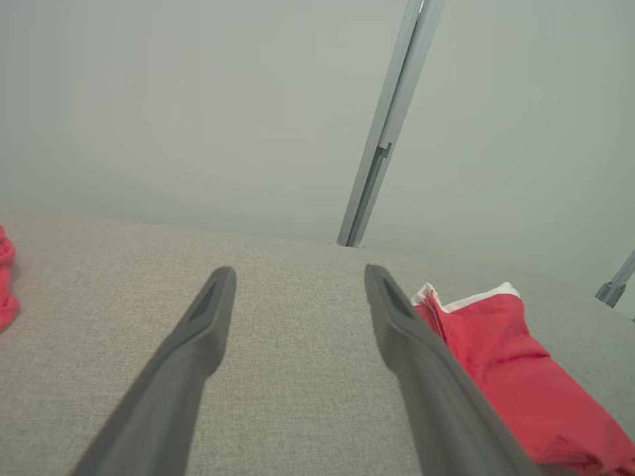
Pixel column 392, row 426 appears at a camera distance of 23.1 cm.
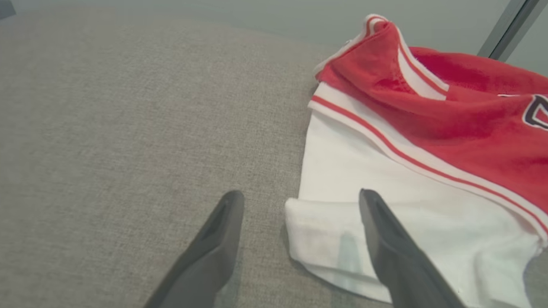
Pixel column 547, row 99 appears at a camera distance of 17.5 cm.
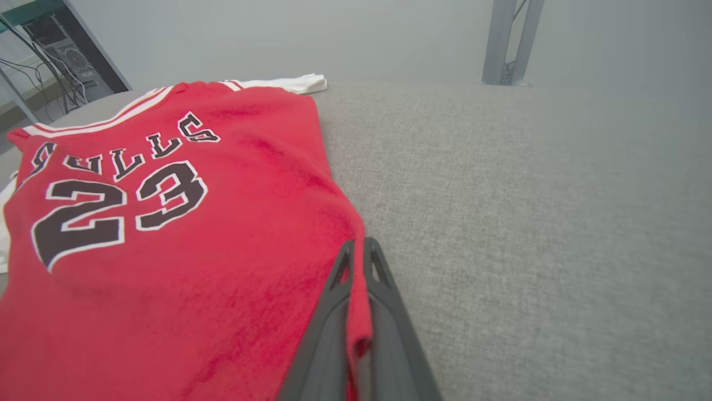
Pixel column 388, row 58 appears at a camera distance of 52.1 cm.
